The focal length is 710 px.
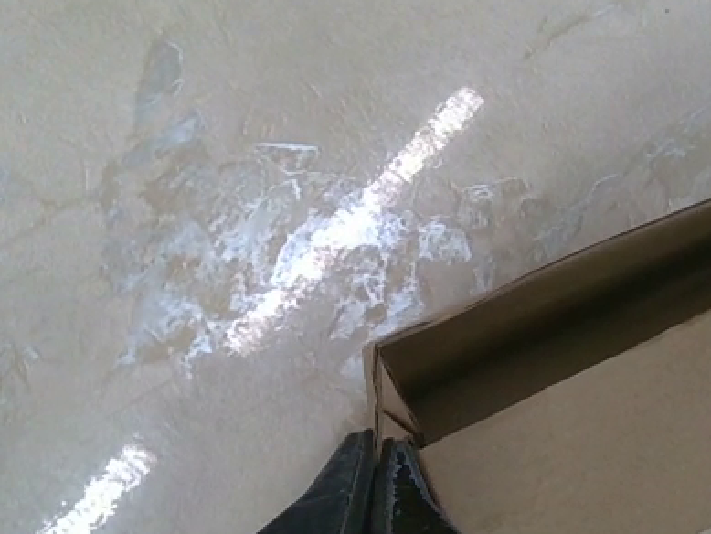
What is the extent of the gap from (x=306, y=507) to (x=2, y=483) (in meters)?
0.182

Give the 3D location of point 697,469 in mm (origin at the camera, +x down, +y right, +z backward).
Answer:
(48, 82, -160)

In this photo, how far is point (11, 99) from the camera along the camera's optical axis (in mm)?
264

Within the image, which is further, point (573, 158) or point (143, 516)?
point (573, 158)

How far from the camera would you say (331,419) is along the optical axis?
0.822 ft

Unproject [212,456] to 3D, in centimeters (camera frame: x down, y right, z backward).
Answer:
(6.5, -4.9, -24.6)

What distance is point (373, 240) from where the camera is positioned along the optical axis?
263mm

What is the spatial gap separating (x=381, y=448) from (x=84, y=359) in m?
0.153

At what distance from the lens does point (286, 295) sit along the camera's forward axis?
0.257m

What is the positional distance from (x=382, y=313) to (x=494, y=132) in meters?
0.082

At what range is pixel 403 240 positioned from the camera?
0.263 meters

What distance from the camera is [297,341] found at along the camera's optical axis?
255 millimetres

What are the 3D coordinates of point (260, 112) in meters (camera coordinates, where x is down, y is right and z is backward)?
(-0.055, -0.034, -0.268)

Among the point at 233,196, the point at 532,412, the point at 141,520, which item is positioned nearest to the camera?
the point at 532,412

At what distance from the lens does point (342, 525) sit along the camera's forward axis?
0.092 m

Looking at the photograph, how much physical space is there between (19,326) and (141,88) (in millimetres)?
93

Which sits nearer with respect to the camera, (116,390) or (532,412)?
(532,412)

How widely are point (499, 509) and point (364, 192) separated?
0.458 ft

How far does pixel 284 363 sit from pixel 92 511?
0.081m

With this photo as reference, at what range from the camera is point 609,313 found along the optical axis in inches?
9.31

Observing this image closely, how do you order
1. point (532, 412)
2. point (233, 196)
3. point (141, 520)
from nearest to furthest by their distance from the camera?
point (532, 412) < point (141, 520) < point (233, 196)

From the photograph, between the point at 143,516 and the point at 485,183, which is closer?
the point at 143,516

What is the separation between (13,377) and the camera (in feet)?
0.810
